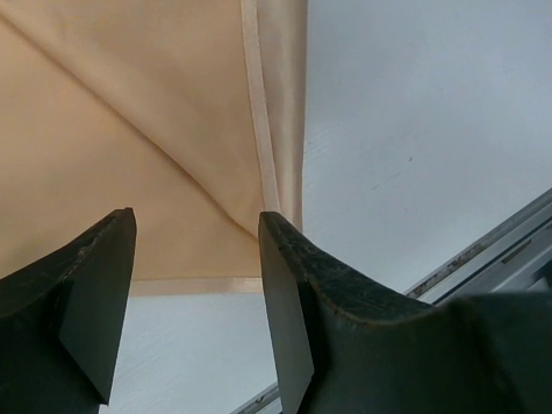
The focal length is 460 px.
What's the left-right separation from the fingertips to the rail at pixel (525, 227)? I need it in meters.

Approximately 0.228 meters right.

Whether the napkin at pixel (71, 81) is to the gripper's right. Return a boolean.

False

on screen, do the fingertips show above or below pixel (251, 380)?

The fingertips appear above pixel (251, 380) in the image.

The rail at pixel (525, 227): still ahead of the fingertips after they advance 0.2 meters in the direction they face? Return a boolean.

False

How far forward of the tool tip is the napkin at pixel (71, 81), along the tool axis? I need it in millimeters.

Looks like 92 millimeters.

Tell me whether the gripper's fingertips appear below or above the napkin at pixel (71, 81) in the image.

The gripper's fingertips appear below the napkin at pixel (71, 81) in the image.

